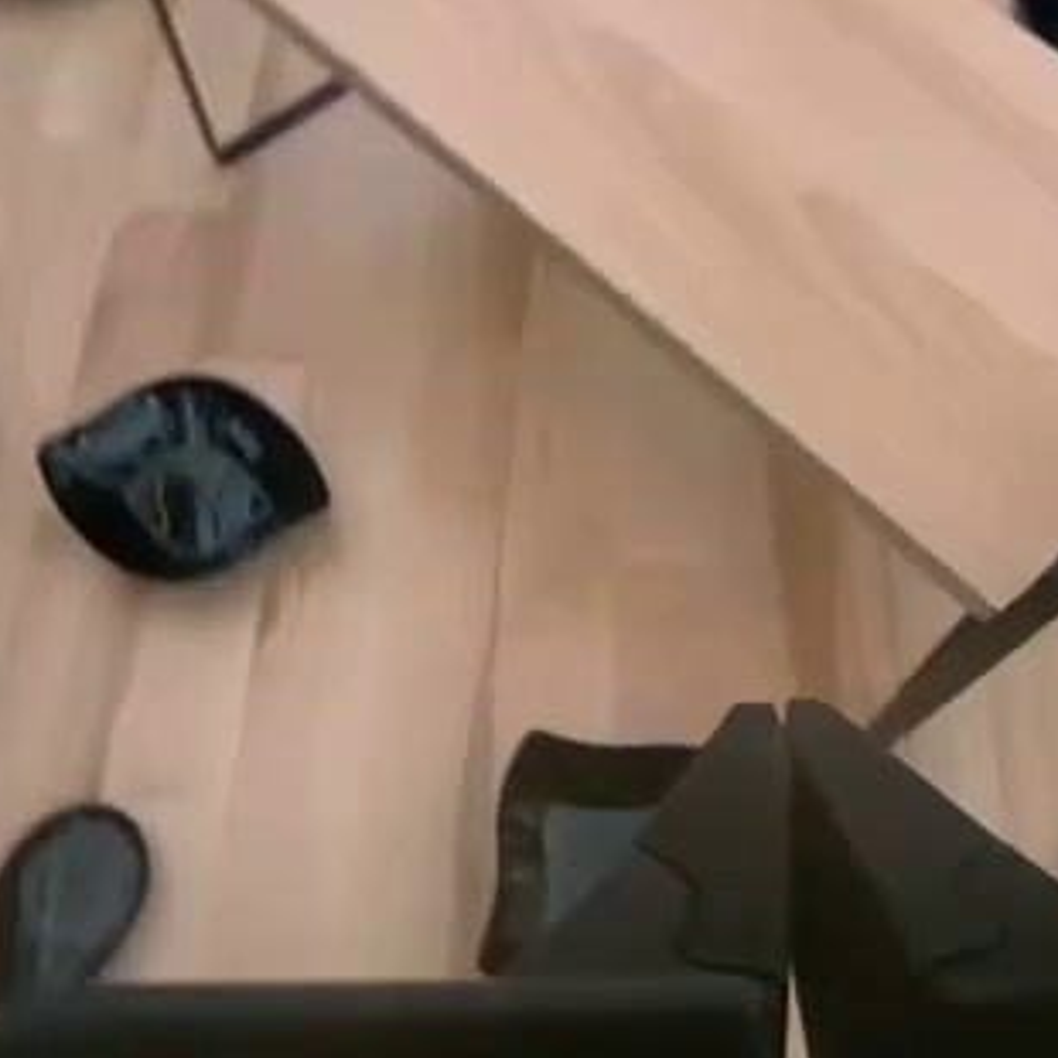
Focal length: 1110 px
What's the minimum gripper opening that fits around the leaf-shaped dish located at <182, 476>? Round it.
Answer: 8 centimeters
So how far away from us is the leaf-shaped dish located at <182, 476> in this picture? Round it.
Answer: 43 centimeters
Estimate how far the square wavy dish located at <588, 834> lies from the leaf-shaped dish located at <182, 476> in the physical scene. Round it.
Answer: 21 centimeters
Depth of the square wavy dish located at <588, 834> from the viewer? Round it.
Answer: 40 centimeters
